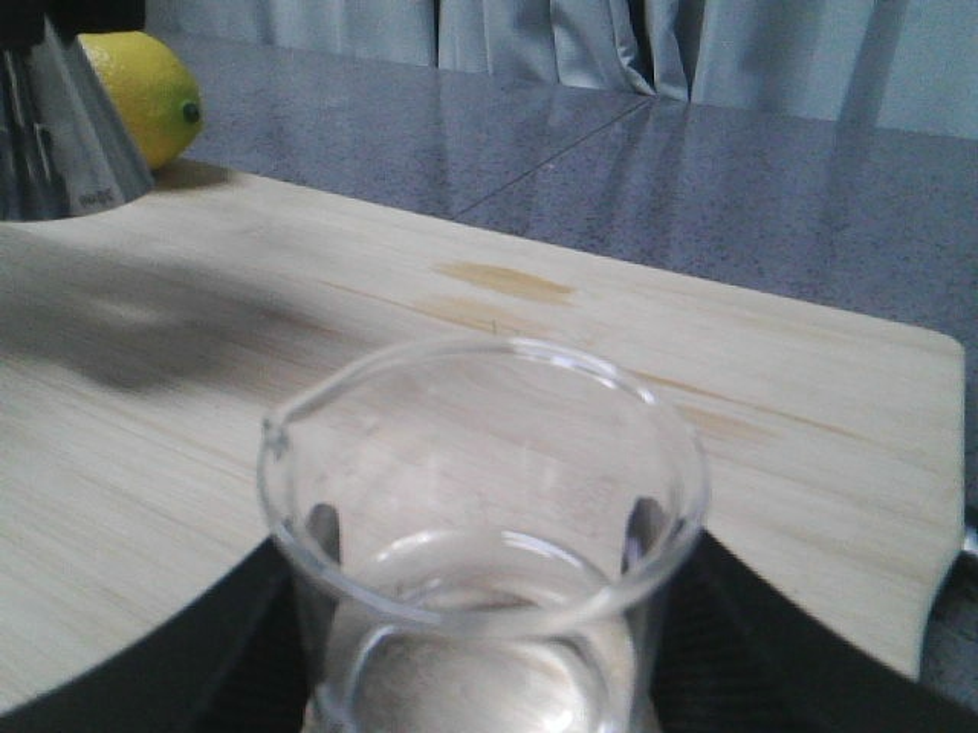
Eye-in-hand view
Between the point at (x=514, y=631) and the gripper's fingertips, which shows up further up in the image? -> the gripper's fingertips
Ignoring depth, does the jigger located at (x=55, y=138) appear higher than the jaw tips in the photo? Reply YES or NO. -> YES
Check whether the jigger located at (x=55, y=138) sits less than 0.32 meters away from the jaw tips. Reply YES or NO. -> YES
